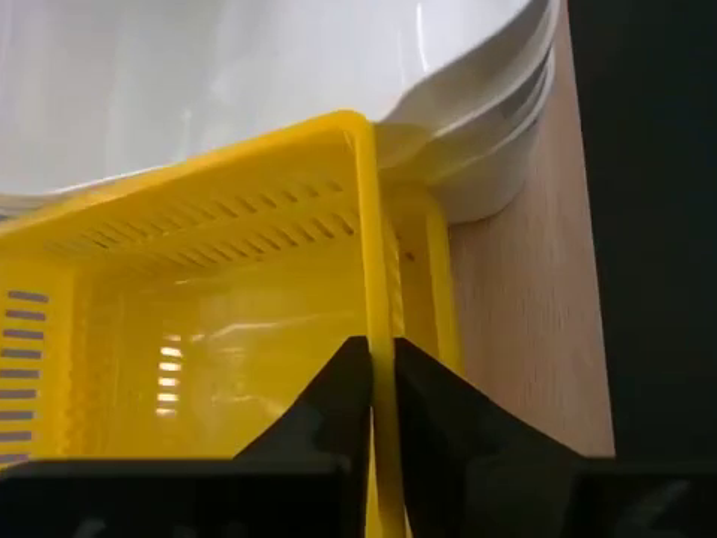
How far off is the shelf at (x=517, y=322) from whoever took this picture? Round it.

20 cm.

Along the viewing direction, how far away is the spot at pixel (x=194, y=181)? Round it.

14 cm.

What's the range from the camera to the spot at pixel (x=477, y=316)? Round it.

21 cm.

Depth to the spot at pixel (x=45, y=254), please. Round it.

18 cm.

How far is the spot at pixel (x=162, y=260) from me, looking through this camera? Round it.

18 cm.

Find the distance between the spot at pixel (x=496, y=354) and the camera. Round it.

20 cm.

